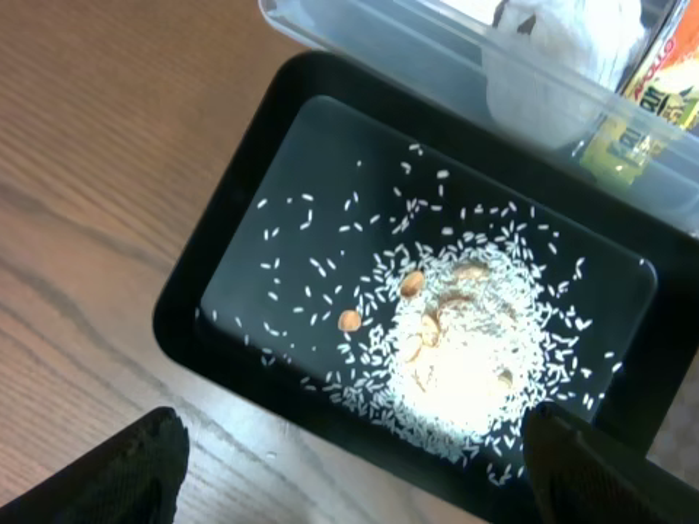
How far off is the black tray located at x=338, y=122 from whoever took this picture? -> approx. 0.292 meters
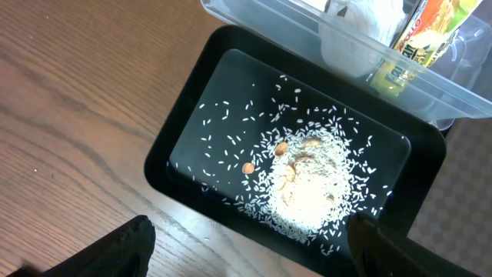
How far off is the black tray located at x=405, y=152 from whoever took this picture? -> approx. 0.291 meters
